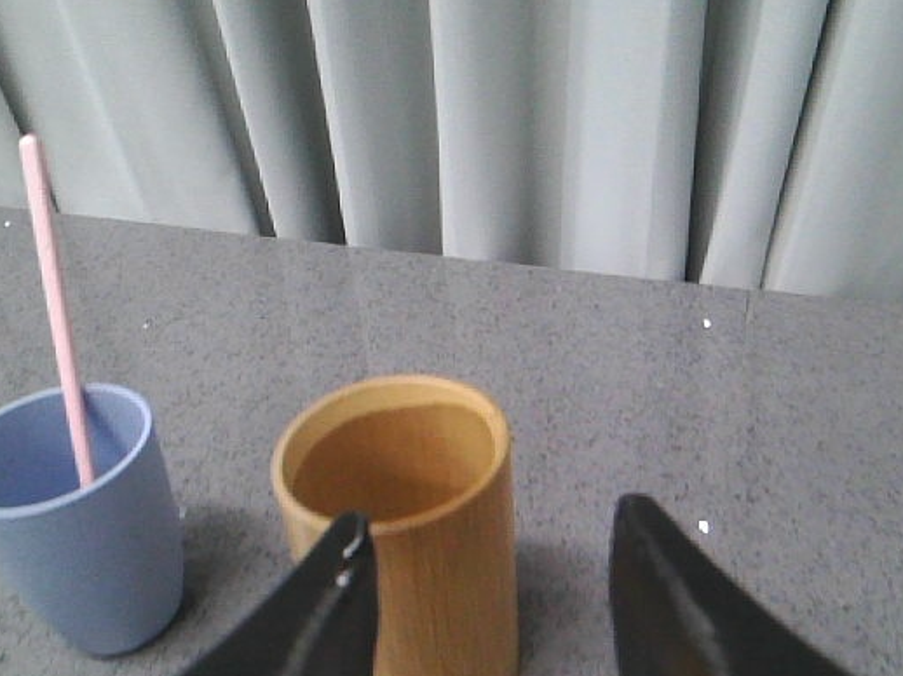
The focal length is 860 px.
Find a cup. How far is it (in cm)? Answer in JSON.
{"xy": [91, 554], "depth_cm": 32.9}
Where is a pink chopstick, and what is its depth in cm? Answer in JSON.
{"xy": [35, 178], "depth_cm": 35.0}
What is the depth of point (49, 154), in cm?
74.6
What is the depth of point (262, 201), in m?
0.723
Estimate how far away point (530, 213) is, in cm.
66.2
